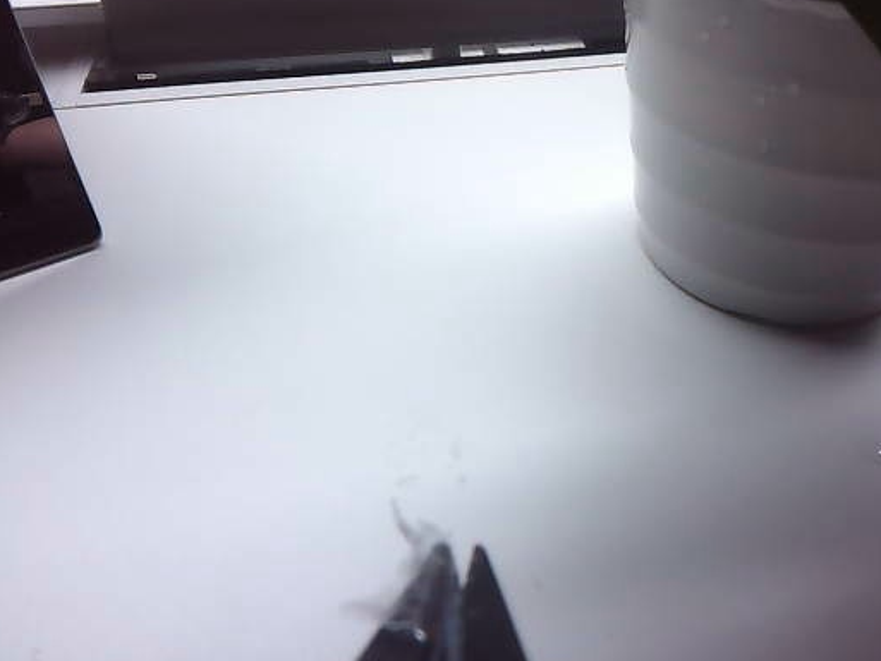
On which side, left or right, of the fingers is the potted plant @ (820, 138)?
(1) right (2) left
(1)
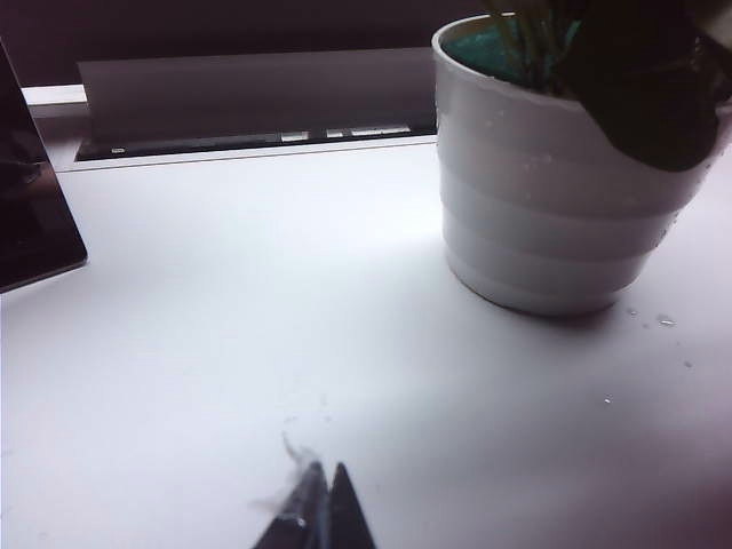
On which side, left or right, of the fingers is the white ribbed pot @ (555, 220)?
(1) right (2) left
(1)
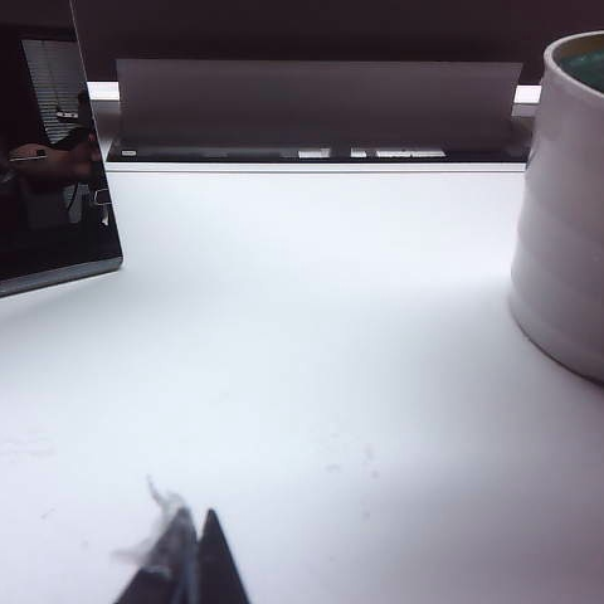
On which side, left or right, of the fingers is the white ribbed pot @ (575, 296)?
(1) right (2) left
(1)
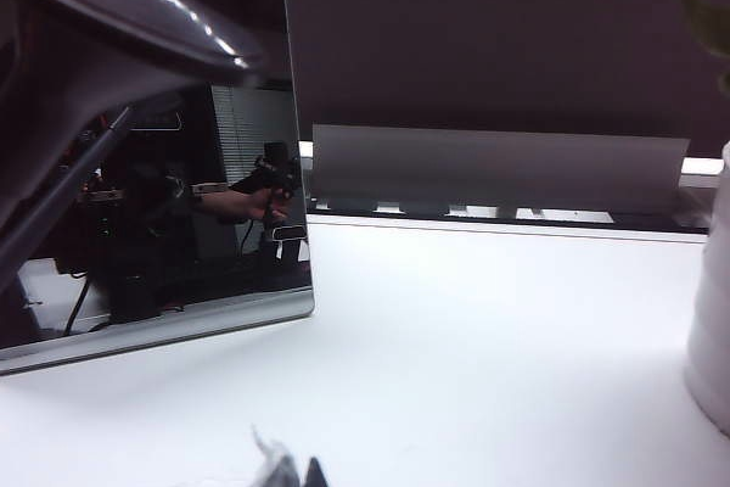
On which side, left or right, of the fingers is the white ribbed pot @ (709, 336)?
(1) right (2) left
(1)
